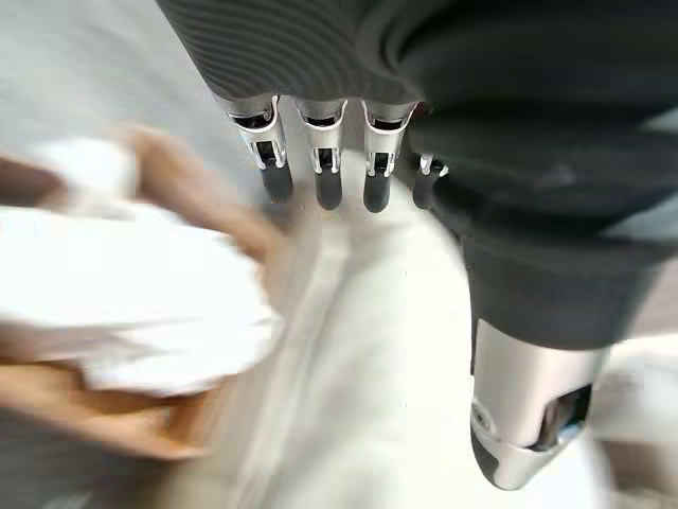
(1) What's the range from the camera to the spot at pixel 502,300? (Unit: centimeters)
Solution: 6.8 cm or so.
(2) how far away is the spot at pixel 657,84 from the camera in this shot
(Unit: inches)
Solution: 1.7 in from the camera.
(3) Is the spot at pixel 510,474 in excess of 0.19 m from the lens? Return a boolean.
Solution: false
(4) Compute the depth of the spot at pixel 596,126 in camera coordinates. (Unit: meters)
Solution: That's 0.046 m.
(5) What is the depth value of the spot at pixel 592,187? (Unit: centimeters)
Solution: 5.0 cm or so.
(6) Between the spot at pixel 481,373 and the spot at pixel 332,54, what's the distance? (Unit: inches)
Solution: 3.1 in
